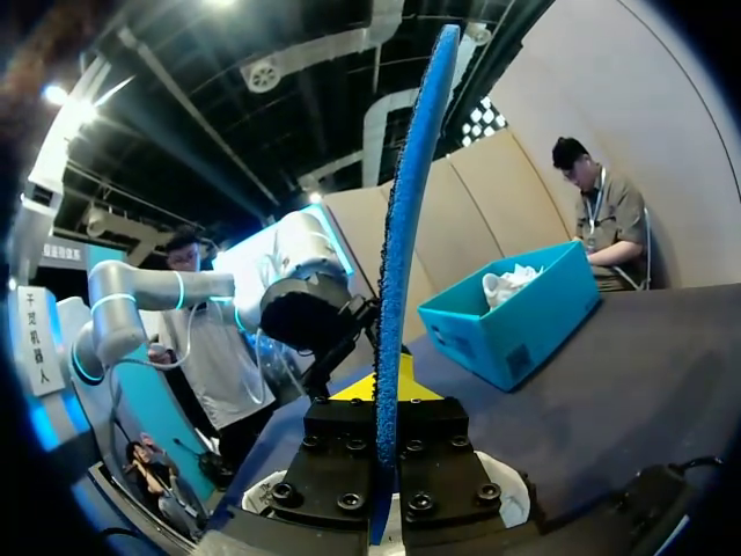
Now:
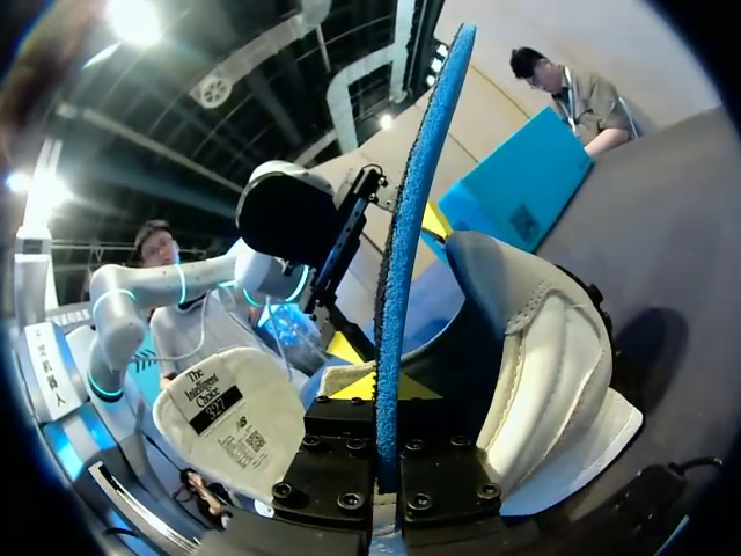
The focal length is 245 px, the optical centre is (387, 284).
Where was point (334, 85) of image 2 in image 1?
[375, 107]
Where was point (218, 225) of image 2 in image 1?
[225, 206]
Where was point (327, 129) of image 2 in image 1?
[355, 148]
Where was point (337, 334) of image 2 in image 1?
hidden
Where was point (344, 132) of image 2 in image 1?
[370, 156]
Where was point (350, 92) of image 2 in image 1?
[388, 118]
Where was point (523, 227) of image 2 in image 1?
[516, 365]
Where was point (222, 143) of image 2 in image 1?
[254, 129]
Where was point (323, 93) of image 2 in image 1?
[363, 112]
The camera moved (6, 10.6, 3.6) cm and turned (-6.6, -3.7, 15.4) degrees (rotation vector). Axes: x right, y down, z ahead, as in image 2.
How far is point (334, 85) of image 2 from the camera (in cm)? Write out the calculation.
Match in image 1: (375, 107)
Lens distortion: too large to triangulate
Estimated depth ≈ 368.8 cm
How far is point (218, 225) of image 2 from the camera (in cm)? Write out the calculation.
Match in image 1: (225, 206)
Lens distortion: too large to triangulate
Estimated depth ≈ 497.3 cm
